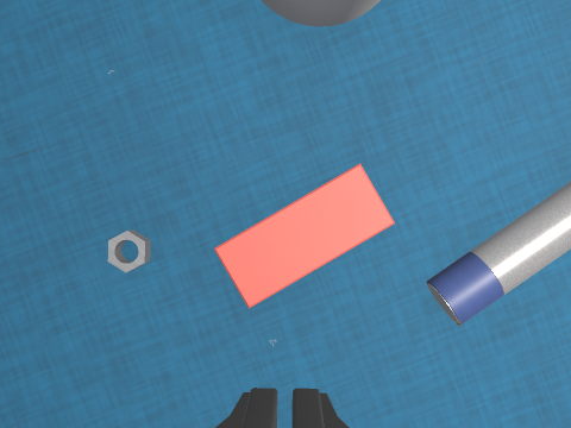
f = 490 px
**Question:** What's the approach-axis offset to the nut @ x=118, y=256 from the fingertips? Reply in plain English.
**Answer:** The approach-axis offset between the TCP and the nut @ x=118, y=256 is 2.7 cm.

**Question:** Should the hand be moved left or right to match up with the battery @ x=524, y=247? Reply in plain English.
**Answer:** Relative to the end effector, the battery @ x=524, y=247 falls on the right.

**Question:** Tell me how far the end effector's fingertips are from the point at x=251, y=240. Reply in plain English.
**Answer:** The straight-line distance between the gripper tips and the point at x=251, y=240 is 5.5 cm.

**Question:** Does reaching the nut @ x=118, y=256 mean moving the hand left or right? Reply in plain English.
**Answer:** The nut @ x=118, y=256 is positioned to the gripper's left.

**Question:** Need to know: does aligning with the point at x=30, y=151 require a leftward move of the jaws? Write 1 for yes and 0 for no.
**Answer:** 1

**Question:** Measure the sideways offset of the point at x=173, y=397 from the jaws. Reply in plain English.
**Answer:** I need to move sideways to line up with the point at x=173, y=397, and the move is 4.1 cm to the left.

